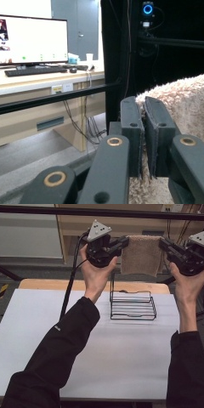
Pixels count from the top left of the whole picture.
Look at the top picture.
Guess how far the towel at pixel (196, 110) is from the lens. Maybe 15.2 cm.
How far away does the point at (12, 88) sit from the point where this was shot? It's about 119.7 cm away.
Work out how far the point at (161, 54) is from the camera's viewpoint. 126.3 cm from the camera.
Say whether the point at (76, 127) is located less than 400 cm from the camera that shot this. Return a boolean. true
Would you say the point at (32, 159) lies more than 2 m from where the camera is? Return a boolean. false
